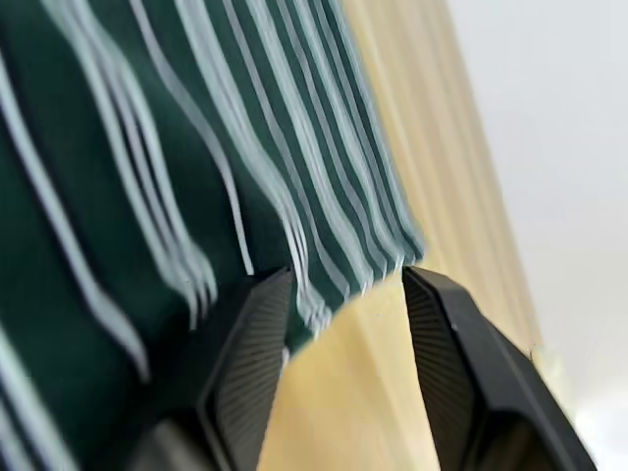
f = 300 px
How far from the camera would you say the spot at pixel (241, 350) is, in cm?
~6.2 cm.

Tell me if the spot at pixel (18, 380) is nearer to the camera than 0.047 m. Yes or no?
No.

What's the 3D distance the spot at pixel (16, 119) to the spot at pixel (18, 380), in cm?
~5.5 cm.

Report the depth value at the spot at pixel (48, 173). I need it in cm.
~6.6 cm.

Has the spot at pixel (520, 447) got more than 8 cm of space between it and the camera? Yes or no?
No.

